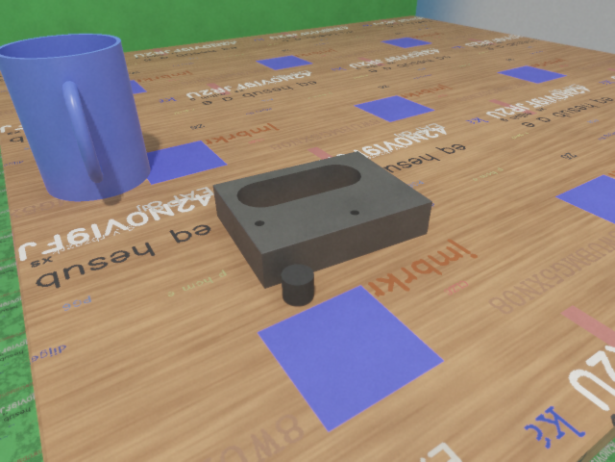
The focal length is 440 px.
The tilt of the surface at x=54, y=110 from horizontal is 90°.
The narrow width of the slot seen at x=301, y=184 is 3.8 cm.
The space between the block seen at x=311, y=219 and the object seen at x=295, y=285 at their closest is 0.6 cm.
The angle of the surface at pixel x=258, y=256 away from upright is 1°.
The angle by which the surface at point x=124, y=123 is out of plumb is 0°.
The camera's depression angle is 34°.
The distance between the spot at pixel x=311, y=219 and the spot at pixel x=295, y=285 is 5.5 cm.
